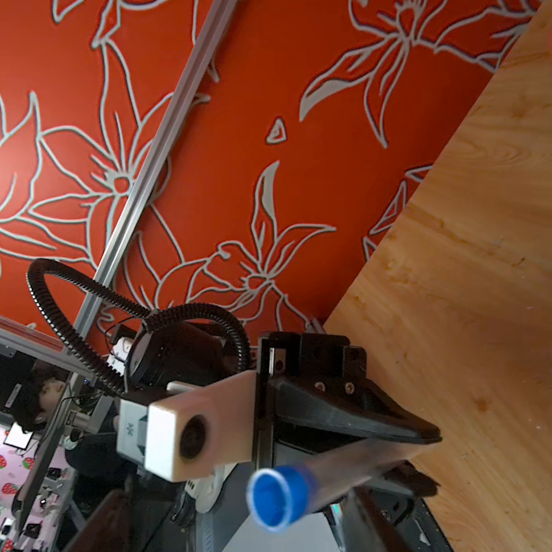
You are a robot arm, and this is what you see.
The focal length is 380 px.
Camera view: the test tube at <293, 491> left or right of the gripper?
Right.
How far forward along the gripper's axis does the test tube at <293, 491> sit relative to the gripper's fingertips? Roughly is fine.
~14 millimetres.
